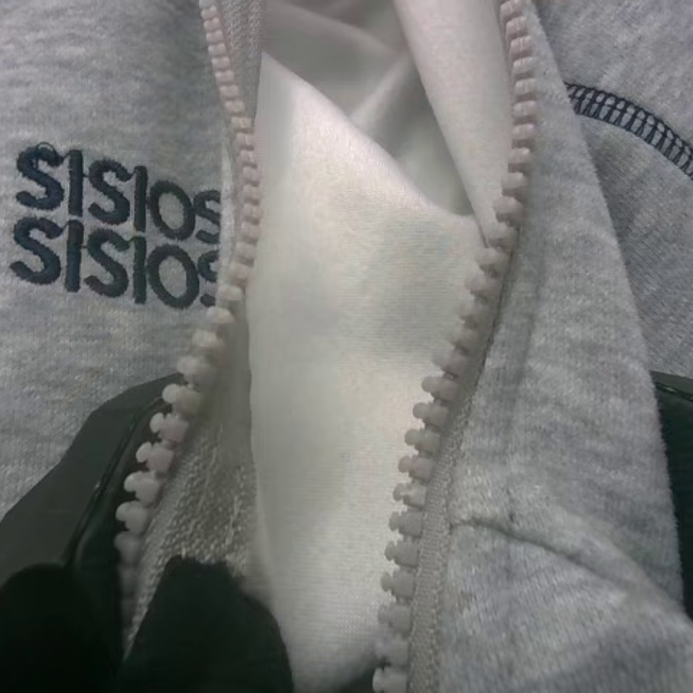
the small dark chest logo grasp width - 3.0 centimeters
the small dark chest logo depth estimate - 9.4 centimeters
